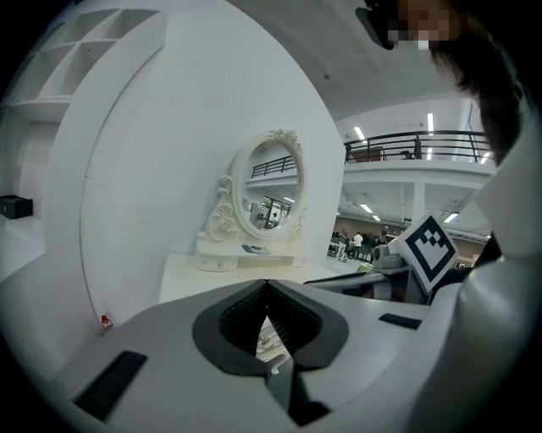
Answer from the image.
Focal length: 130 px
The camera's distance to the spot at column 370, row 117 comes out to 311 cm.
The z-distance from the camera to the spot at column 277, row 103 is 71 cm.
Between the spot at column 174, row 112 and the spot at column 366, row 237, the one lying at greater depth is the spot at column 366, row 237.
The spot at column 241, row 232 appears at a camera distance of 67 cm.
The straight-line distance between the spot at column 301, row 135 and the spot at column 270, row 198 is 55 cm.
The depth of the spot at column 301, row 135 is 86 cm.
